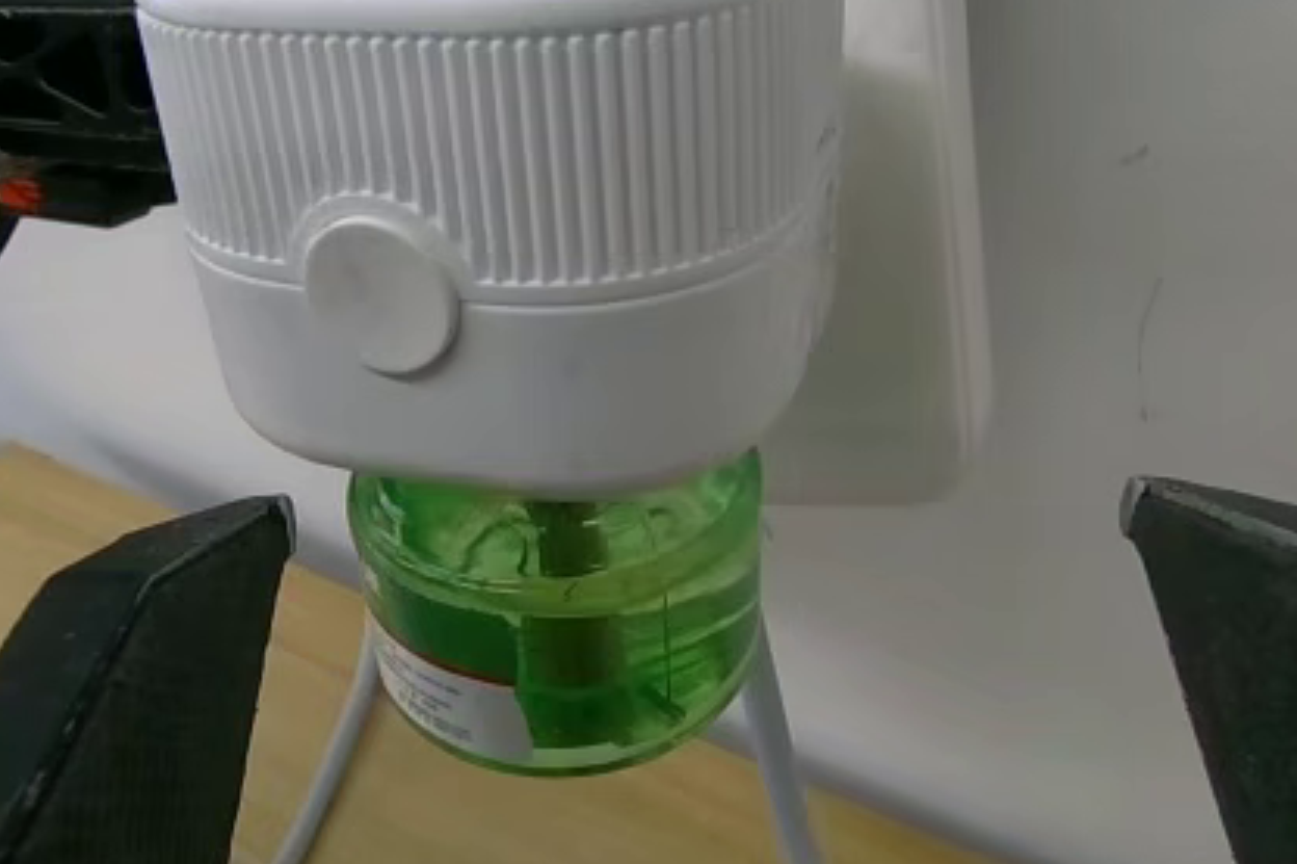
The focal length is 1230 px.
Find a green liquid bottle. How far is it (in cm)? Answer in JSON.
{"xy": [556, 637], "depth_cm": 11.6}
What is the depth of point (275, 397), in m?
0.10
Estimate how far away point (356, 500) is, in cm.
12.1
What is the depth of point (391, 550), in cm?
11.6
